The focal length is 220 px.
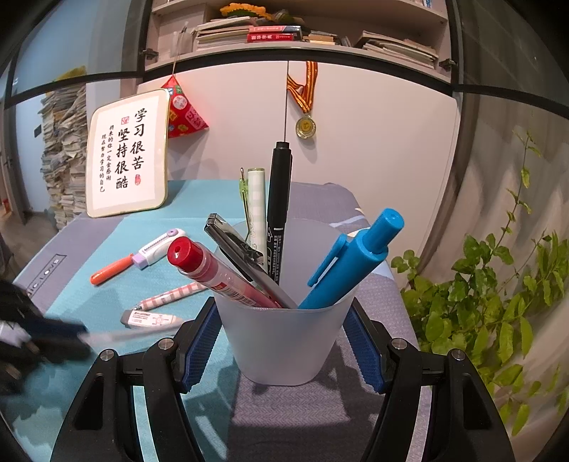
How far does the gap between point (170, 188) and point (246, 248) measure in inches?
15.73

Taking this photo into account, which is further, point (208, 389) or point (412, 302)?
point (412, 302)

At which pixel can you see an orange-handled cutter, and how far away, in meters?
(112, 269), 0.197 meters

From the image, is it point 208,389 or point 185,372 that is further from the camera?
point 208,389

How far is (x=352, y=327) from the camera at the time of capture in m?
0.095

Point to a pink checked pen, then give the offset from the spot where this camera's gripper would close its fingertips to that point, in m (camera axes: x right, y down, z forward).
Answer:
[170, 295], offset (-0.107, 0.013, 0.055)

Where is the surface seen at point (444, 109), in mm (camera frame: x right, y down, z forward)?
(476, -391, 421)

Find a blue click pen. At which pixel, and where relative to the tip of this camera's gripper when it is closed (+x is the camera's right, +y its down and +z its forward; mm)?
(355, 259), offset (18, -32, -75)

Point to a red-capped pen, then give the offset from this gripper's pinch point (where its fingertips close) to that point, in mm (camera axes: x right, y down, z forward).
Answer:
[213,269], offset (-20, -29, -71)

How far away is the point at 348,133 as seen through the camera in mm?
527

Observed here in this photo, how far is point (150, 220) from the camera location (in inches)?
12.07

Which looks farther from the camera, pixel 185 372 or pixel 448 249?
pixel 448 249

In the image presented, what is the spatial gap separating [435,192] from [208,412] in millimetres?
767

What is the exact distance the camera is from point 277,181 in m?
0.115

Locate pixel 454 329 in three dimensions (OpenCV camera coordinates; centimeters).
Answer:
(34.2, 17.3, 31.1)

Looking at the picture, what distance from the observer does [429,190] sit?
57.2 cm

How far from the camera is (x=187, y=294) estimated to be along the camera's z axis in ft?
0.629

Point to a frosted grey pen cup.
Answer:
(284,341)

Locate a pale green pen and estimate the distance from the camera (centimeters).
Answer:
[256, 206], 11.8 centimeters

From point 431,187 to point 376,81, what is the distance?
367 millimetres

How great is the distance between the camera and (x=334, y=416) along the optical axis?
0.351 ft

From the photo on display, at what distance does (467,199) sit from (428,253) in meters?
0.279

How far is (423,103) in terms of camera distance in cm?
43.0
